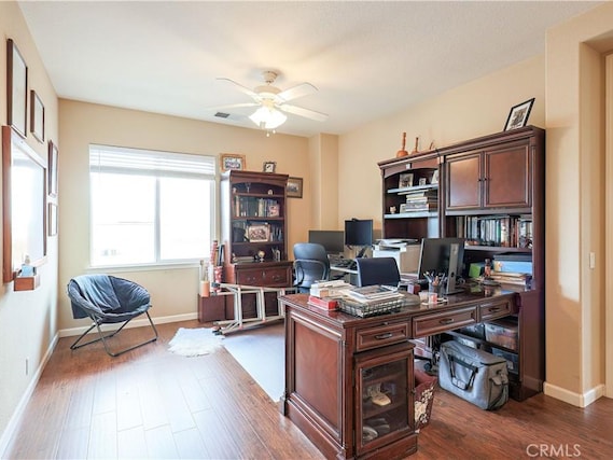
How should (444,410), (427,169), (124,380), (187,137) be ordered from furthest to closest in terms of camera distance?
1. (187,137)
2. (427,169)
3. (124,380)
4. (444,410)

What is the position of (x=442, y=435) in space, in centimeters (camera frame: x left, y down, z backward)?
(-85, 128, -213)

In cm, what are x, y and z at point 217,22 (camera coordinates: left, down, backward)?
(64, -151, -255)

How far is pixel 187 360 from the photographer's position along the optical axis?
11.3ft

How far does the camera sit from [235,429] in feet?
7.43

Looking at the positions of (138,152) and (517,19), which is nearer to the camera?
(517,19)

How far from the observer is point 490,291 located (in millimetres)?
2592

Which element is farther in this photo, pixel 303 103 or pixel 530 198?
pixel 303 103

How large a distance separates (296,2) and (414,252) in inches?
102

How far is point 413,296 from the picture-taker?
222 cm

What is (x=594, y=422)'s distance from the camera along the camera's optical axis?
2.22m

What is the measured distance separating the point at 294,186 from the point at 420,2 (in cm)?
358

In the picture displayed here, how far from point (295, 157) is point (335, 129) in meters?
0.81

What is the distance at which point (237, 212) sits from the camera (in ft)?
16.3

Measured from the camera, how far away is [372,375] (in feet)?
6.29

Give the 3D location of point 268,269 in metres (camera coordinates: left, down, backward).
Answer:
(0.52, 0.56, -4.90)

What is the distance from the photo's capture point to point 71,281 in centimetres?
370

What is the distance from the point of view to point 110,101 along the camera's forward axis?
168 inches

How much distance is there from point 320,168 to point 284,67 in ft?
7.81

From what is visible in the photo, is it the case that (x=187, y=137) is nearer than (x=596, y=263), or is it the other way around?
(x=596, y=263)

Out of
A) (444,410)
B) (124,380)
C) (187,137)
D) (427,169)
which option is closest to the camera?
(444,410)

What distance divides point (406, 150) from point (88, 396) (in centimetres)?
402

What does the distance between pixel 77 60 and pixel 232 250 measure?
271 centimetres
